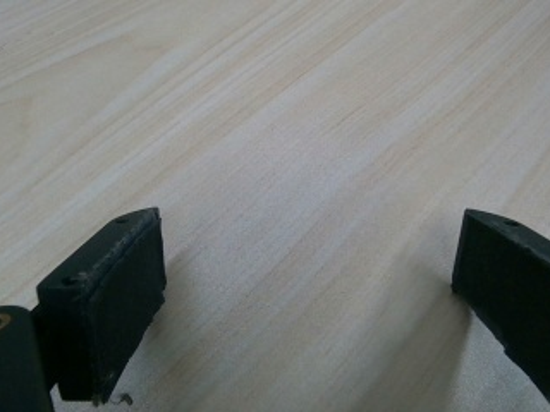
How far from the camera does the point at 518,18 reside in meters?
0.160

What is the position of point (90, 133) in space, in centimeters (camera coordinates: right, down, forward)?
(-6.6, -2.6, 13.3)

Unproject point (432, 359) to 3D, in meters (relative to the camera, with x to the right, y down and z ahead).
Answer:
(0.042, 0.041, 0.098)

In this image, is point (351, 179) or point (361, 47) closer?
point (351, 179)

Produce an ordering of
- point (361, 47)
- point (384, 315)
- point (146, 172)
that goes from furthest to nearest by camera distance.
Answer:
point (361, 47), point (146, 172), point (384, 315)

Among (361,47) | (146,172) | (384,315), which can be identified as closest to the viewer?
(384,315)

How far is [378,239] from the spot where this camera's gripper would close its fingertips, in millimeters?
22

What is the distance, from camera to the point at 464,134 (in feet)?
0.431

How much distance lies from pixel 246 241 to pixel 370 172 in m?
0.047

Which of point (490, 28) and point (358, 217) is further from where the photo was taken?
point (490, 28)

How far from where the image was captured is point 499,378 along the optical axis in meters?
0.096

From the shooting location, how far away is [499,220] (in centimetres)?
8.4

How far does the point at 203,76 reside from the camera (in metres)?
0.145

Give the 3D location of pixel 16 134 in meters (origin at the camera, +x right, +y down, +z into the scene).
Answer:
(-0.092, -0.025, 0.132)

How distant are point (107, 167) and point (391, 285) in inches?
3.88

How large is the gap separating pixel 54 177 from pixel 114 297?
81 mm

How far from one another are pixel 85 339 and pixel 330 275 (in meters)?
0.069

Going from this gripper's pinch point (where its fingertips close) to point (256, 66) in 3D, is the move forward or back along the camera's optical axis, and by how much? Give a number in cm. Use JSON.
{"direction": "forward", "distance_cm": 3.4}

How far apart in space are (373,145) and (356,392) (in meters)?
0.078

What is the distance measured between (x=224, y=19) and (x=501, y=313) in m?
0.149

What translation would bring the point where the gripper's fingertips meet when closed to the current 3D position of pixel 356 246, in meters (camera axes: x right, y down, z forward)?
(0.014, 0.005, -0.001)

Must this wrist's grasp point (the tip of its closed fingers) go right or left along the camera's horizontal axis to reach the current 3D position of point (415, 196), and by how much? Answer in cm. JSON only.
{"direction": "right", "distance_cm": 3.5}

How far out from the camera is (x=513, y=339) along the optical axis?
76 millimetres

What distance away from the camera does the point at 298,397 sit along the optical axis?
9.4 cm

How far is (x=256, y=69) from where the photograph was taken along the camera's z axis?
0.146 m

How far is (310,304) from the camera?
0.105m
